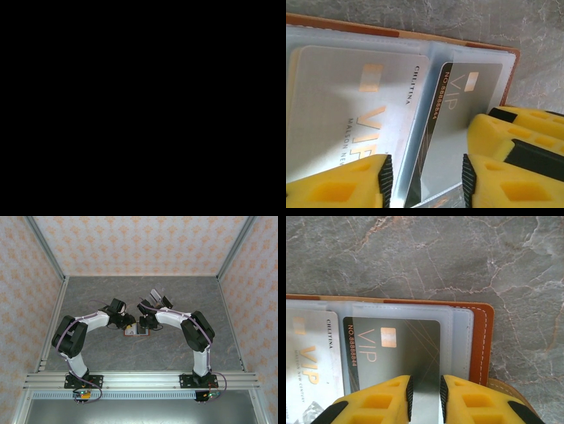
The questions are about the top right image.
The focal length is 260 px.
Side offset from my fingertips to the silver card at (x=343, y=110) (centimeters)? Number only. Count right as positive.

-3.1

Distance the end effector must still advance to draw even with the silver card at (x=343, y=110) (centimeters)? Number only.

0.9

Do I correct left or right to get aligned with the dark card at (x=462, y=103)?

right

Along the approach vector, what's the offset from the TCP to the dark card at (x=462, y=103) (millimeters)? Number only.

48

